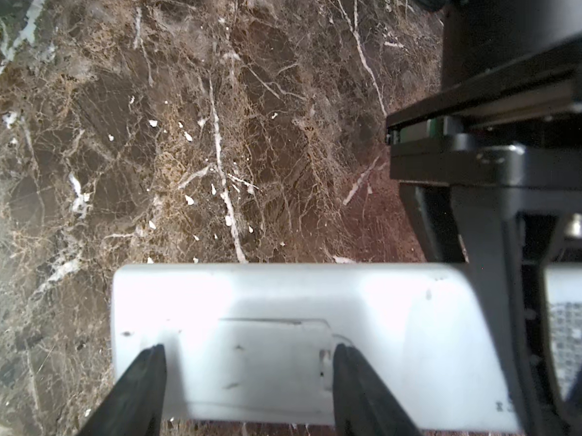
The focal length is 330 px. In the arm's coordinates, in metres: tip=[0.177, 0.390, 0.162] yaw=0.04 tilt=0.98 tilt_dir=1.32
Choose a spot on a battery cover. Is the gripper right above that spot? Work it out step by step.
Battery cover: at (273, 356)
Going straight down, the gripper lands at: (228, 364)
Gap right in the picture: about 0.013 m
Gap up in the picture: about 0.002 m
Picture right, in the arm's axes = (cos(yaw), sin(yaw)) = (cos(0.04), sin(0.04)) = (0.999, 0.040)
Picture up, in the arm's axes = (-sin(yaw), cos(yaw)) = (-0.040, 0.999)
Move = gap right * picture right + gap up * picture up = 0.013 * (0.999, 0.040) + 0.002 * (-0.040, 0.999) = (0.013, 0.003) m
Goal = tip + move = (0.177, 0.390) + (0.013, 0.003) = (0.190, 0.393) m
Length of the move = sqrt(0.013^2 + 0.003^2) = 0.013 m
Lined up (within 0.02 m)? 0.013 < 0.02, so yes
